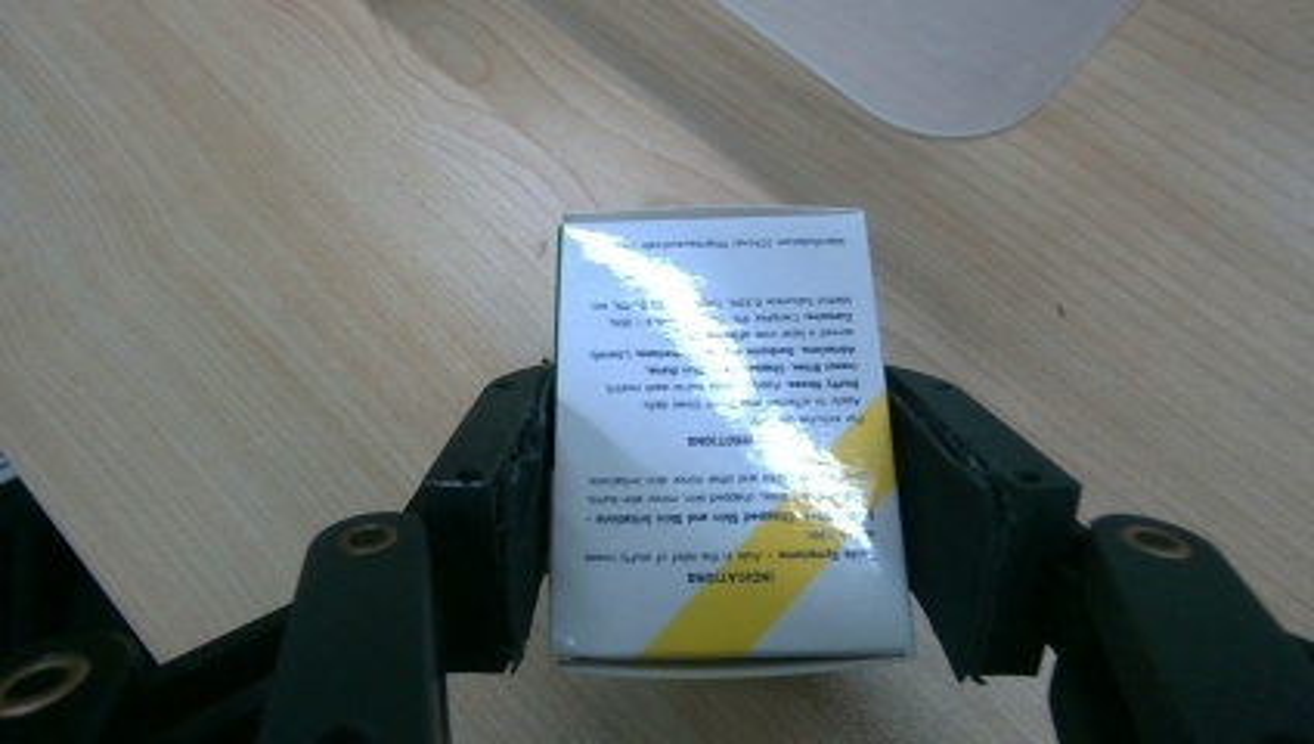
(1) Give an estimate of the overall length of the small white carton. (in centimetres) Number only.
Solution: 5.9
(2) Between the thin plastic lid and the small white carton, which is nearer the lens?
Solution: small white carton
(3) Am I right that the small white carton is wider than 2.6 cm?
Solution: yes
